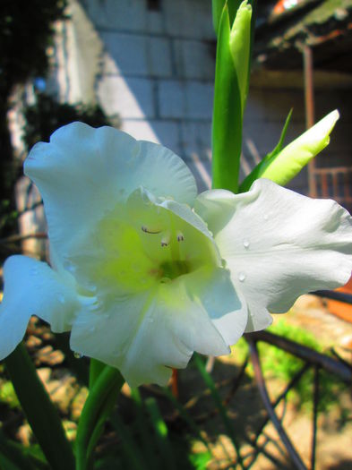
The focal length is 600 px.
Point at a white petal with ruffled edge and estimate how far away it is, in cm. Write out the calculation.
Location: (99, 178)
Edges: (38, 187), (182, 162)
Size in the image = sqrt((182 - 38)^2 + (187 - 162)^2) = 146 px
Actual size: about 5.8 cm
Distance from the camera = focal length * actual size / size in the image = 600 * 5.8 / 146 = 23.8 cm
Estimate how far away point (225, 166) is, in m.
0.26
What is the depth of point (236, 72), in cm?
26.1
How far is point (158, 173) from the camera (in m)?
0.24
